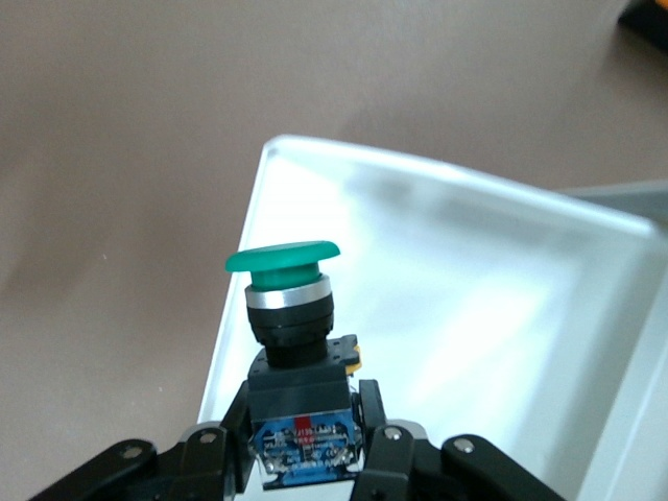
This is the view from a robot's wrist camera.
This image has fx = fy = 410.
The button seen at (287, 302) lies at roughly 0.127 meters from the camera.
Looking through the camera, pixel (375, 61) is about 0.276 meters away.
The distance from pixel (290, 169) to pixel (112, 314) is 0.177 meters.
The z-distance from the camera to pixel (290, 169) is 0.262 meters.
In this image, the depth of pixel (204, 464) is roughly 0.099 meters.
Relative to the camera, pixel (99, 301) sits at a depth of 0.301 meters.
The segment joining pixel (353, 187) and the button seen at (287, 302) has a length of 0.146 meters.
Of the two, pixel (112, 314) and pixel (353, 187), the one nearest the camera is pixel (353, 187).
